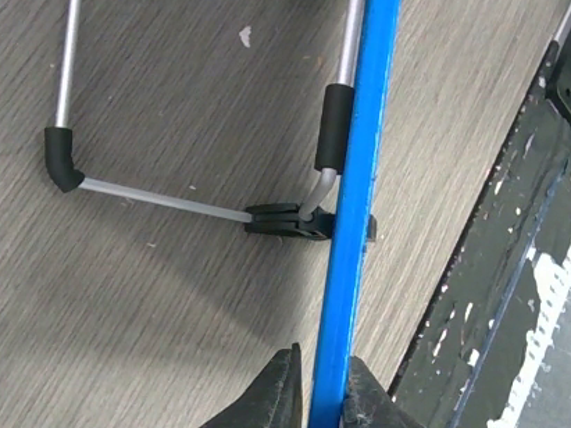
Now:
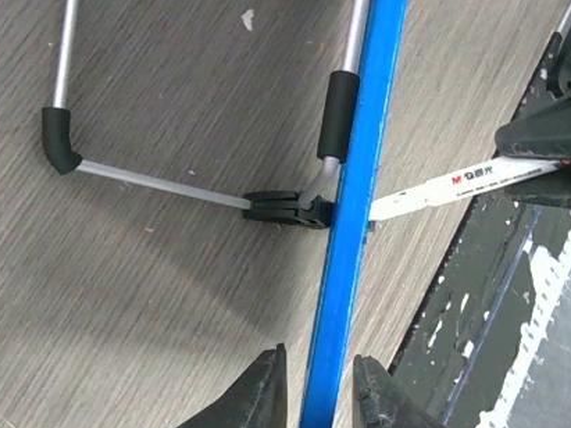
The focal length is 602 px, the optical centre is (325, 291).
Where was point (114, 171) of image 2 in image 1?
[116, 188]
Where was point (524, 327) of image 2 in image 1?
[530, 334]
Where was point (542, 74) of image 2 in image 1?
[540, 82]
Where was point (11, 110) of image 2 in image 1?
[14, 131]
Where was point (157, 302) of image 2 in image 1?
[161, 316]
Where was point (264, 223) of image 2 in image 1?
[266, 235]
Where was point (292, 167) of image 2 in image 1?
[292, 180]
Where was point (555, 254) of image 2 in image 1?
[558, 261]
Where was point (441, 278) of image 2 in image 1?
[444, 287]
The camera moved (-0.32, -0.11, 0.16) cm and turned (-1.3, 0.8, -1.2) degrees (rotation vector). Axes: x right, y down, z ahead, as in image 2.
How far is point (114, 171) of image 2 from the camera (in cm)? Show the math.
Same point in image 1: (116, 188)
Lens distortion: small
Without the rotation = (116, 188) rotated by (1.3, -0.8, 1.2) degrees = (108, 169)
Disparity in x = 108 − 114 = -6 px, too small to triangulate
Depth ≈ 26.3 cm
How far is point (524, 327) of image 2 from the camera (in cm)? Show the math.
Same point in image 1: (530, 334)
Lens distortion: small
Without the rotation = (530, 334) rotated by (1.3, -0.8, 1.2) degrees = (520, 324)
Disparity in x = 520 − 524 = -4 px, too small to triangulate
Depth ≈ 46.0 cm
